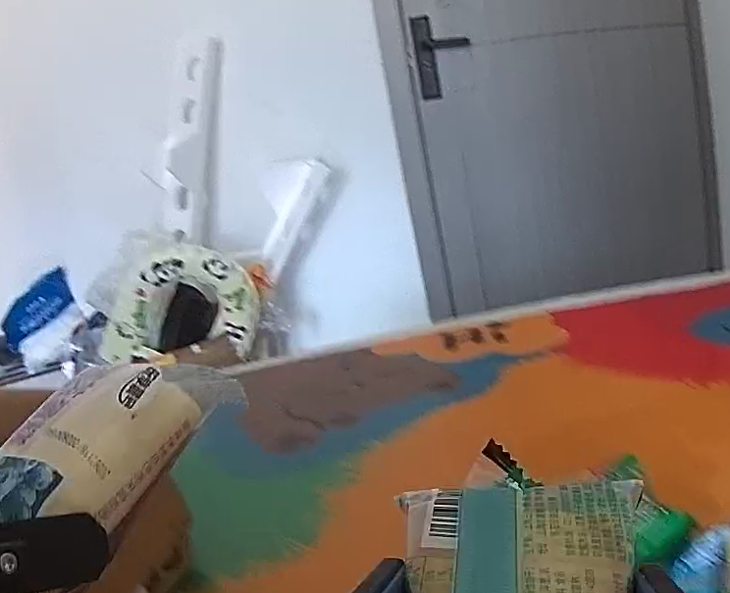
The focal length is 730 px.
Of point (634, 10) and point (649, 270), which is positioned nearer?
point (634, 10)

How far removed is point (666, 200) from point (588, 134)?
299mm

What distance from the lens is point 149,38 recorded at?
1919 mm

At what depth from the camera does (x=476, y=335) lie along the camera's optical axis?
593mm

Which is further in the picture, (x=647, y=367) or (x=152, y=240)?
(x=152, y=240)

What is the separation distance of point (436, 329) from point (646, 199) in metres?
1.544

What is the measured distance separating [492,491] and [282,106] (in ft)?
6.289

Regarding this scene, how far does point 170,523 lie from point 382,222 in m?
1.717

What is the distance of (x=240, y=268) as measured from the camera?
1748 mm

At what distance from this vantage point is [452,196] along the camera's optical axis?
1.994 metres

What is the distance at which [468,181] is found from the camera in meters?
1.980

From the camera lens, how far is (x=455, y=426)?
0.449 m

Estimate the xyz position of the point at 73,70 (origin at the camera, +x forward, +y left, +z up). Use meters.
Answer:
(1.951, 0.865, 0.667)

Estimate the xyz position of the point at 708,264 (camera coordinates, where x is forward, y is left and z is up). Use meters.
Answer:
(1.996, -0.999, 0.116)

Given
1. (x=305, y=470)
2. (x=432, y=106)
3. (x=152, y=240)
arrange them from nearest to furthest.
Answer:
(x=305, y=470) → (x=152, y=240) → (x=432, y=106)

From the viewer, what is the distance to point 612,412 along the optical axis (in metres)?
0.415

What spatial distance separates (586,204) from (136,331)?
124.4cm

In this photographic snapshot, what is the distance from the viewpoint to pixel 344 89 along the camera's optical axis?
193.0 cm

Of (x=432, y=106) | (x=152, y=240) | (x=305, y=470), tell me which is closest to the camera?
(x=305, y=470)

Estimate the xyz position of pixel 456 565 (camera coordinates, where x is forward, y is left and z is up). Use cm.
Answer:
(12.1, -1.5, -4.6)

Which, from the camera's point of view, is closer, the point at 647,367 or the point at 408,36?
the point at 647,367

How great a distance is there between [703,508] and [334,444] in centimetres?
24.0

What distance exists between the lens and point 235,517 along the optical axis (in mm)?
407
